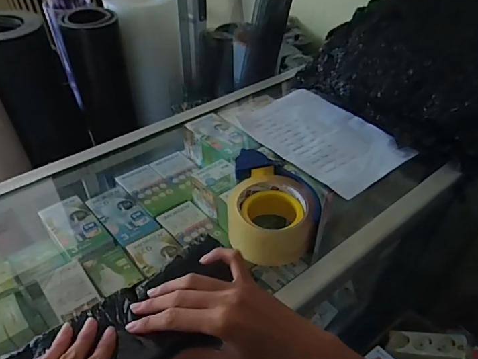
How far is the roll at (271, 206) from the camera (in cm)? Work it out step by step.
Endpoints: (272, 166), (272, 267)
Real size ≈ 11.8 cm
Size in the image = 267 - 166 = 101 px
Focal length ≈ 380 px
Distance = focal length × real size / size in the image = 380 × 11.8 / 101 = 44.4 cm
